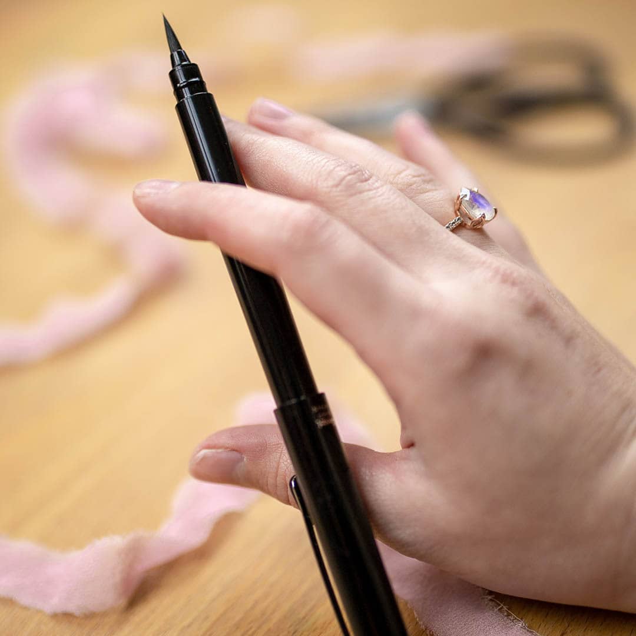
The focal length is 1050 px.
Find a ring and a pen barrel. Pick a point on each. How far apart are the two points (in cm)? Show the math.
Ring: at (471, 209), depth ≈ 29.0 cm
Pen barrel: at (242, 276), depth ≈ 24.7 cm
Offset across the image ≈ 6.3 cm
Depth offset = 29.0 - 24.7 = 4.3 cm
Total distance = √(offset across the image² + depth offset²) = √(6.3² + 4.3²) = 7.6 cm
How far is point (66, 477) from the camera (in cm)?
30.3
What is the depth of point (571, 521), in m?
0.238
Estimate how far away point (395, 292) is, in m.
0.233
